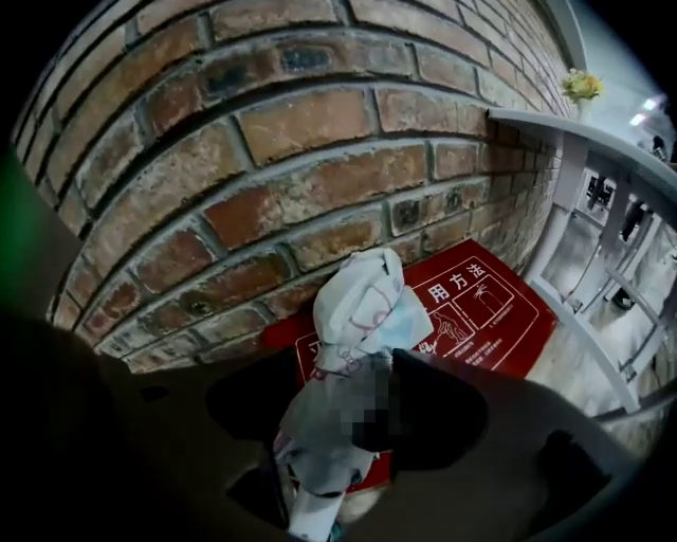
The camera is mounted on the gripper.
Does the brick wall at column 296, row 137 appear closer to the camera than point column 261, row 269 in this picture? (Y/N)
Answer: Y
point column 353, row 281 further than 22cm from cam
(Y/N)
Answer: N
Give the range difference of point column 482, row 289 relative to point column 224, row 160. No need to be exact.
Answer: 8cm
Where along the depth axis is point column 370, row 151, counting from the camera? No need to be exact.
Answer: 13cm
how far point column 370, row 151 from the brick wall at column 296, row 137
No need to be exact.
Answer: 7cm
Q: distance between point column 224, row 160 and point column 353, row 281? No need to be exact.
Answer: 15cm
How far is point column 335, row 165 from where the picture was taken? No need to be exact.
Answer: 13cm
